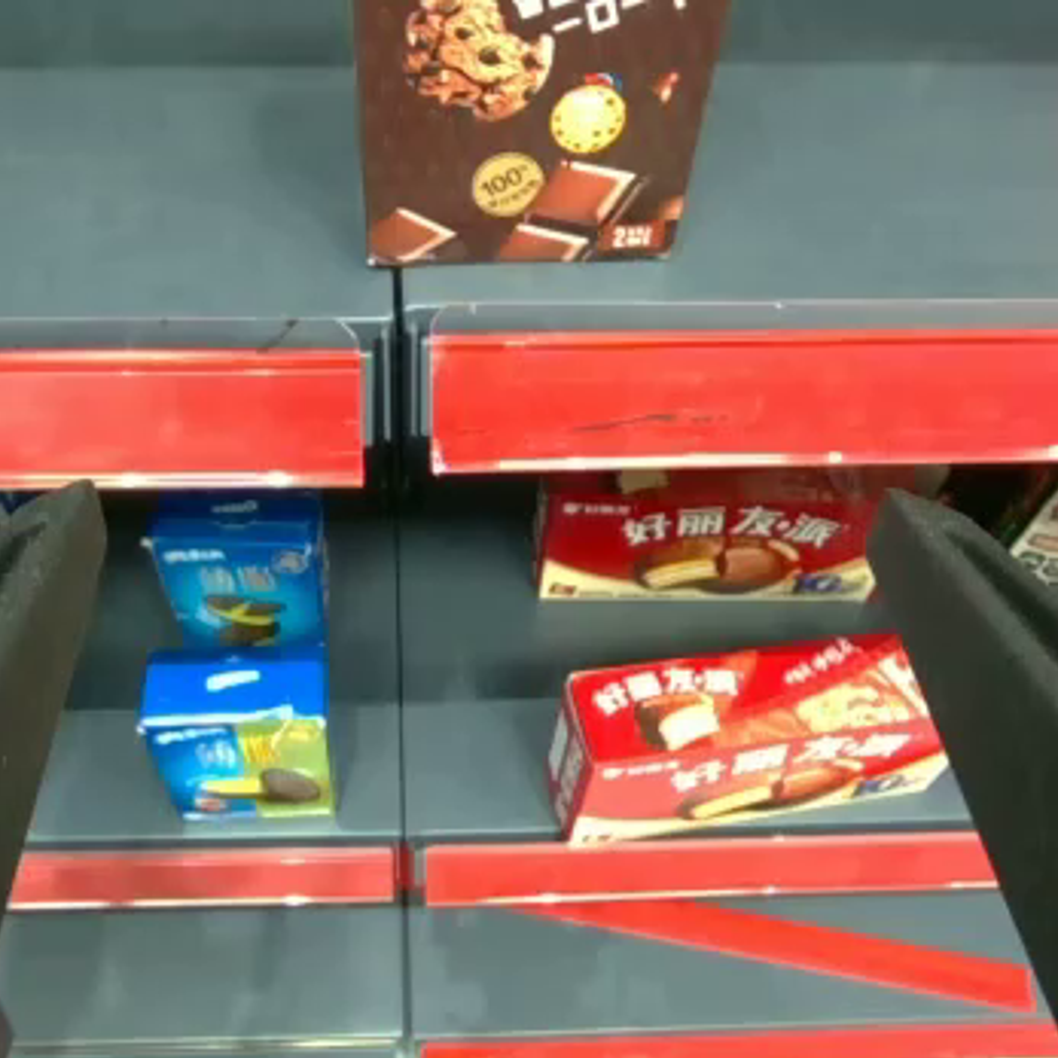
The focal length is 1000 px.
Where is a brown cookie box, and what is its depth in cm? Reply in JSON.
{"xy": [541, 126], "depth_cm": 27.4}
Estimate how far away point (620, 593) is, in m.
0.706
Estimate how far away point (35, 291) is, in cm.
29.1
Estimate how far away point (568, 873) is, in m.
0.621
